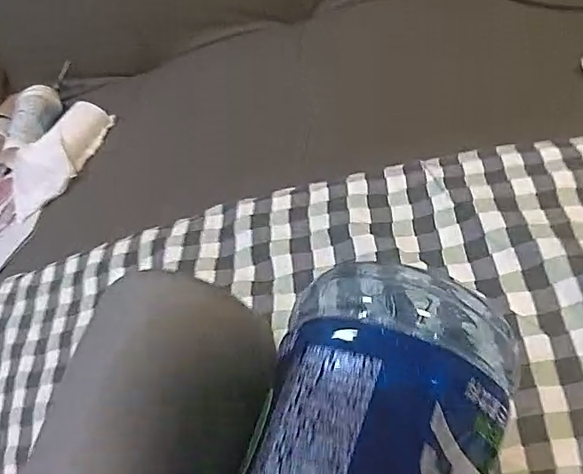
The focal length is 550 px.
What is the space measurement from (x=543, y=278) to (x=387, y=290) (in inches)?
3.48

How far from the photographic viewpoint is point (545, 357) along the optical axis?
0.174 metres

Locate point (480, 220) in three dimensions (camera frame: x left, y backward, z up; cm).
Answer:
(-7.7, -21.6, 0.8)

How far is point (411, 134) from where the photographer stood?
59.3 centimetres

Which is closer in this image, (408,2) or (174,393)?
(174,393)

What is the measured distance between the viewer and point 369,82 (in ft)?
2.246

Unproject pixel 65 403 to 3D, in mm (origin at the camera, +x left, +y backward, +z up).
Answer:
(69, -149, -45)

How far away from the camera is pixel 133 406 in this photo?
0.142m

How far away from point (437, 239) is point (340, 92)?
19.68 inches

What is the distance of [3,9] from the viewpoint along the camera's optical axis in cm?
88.4

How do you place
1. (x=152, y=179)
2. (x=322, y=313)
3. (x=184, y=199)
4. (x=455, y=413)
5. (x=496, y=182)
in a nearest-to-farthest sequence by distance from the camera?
(x=455, y=413), (x=322, y=313), (x=496, y=182), (x=184, y=199), (x=152, y=179)

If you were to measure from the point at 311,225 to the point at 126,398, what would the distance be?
0.424ft

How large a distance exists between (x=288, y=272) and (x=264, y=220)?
0.037m

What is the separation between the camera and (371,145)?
0.603m

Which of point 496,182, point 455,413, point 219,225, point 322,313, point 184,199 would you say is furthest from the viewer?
point 184,199

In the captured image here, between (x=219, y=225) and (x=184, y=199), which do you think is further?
(x=184, y=199)

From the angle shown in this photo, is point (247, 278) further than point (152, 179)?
No

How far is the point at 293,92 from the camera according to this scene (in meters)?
0.719

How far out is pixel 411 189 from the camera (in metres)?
0.245

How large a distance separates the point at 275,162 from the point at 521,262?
46.0 centimetres

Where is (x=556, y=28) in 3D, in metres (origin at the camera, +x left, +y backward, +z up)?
(-0.345, -0.661, 0.307)

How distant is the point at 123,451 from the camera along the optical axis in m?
0.135

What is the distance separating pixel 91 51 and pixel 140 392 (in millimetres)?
944
